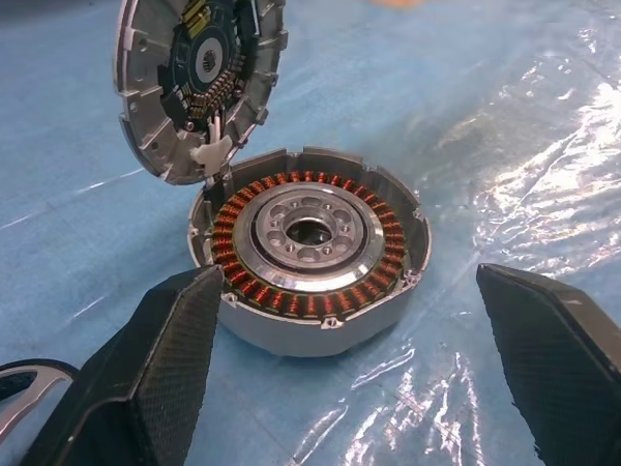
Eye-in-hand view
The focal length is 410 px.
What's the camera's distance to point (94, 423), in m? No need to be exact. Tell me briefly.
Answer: Roughly 0.06 metres.
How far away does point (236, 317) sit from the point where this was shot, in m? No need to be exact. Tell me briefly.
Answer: Its depth is about 0.13 metres.
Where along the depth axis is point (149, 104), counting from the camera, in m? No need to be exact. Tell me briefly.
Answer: The depth is 0.11 metres.
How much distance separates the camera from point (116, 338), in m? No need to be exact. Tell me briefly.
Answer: It's roughly 0.07 metres from the lens.
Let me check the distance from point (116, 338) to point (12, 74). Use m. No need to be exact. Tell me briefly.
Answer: It's about 0.33 metres.
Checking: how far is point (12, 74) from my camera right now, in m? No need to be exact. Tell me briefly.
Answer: 0.30 metres, roughly.
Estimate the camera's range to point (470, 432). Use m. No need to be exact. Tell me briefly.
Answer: The depth is 0.14 metres.
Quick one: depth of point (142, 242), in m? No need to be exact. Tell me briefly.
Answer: The camera is 0.19 metres from point (142, 242).
